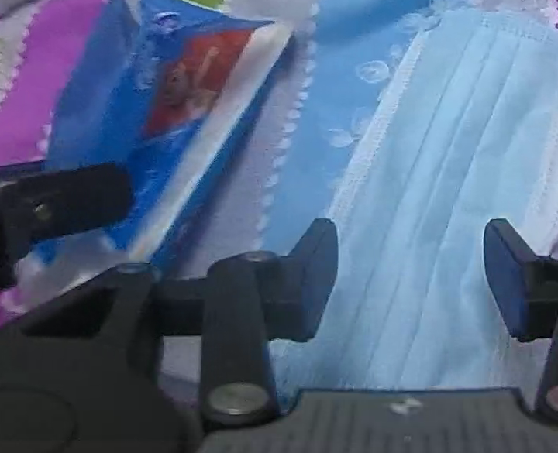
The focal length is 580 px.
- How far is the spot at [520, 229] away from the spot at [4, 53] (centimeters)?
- About 32.7 cm
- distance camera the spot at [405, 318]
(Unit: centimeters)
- About 18.9 cm
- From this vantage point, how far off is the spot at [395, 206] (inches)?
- About 8.2 in
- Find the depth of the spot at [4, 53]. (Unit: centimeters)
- About 34.0 cm
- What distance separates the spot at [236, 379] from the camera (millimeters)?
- About 69 mm
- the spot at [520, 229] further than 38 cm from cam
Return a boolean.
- False
